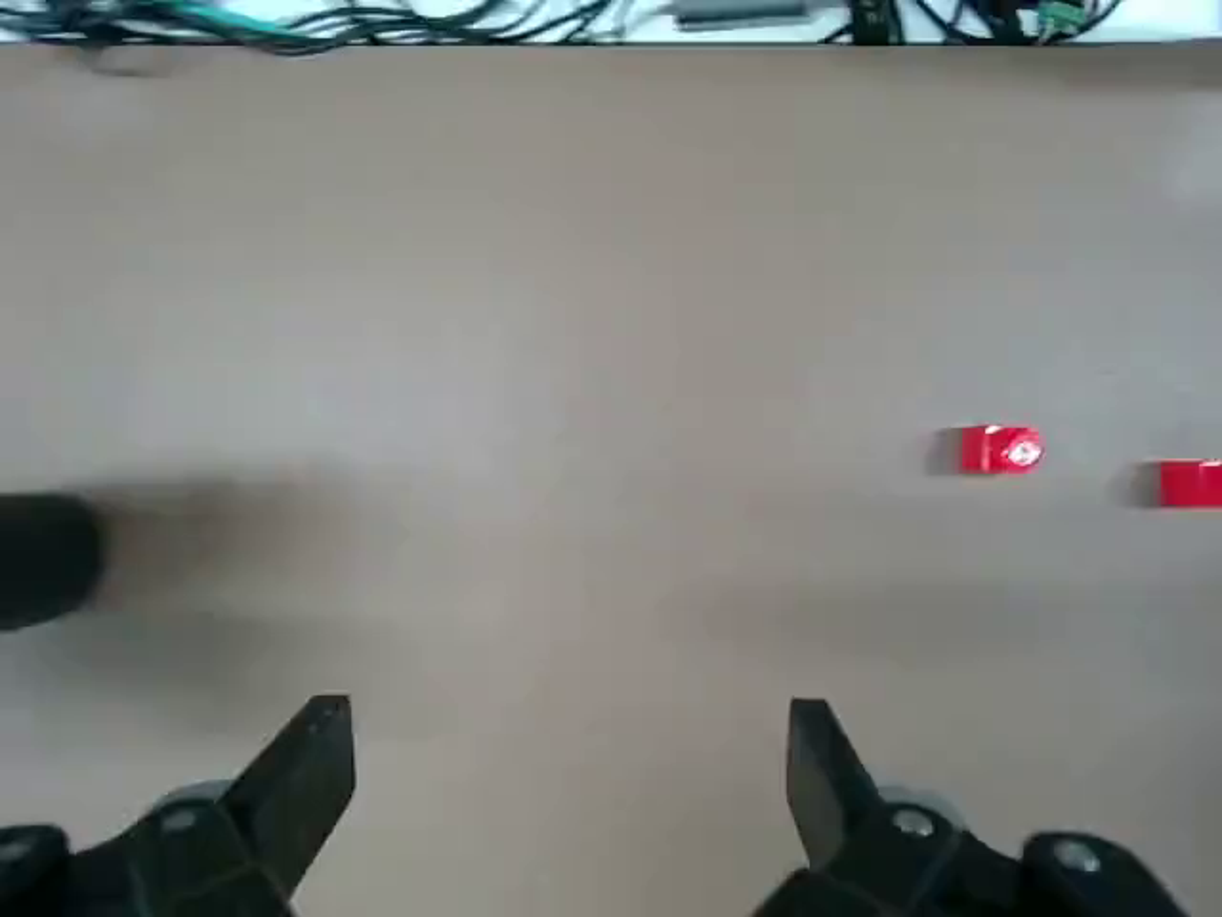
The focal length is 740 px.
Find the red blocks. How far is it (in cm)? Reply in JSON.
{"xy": [1001, 449], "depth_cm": 49.3}
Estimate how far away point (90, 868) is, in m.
0.096
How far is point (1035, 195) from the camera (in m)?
0.527
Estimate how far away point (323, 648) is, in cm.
55.5
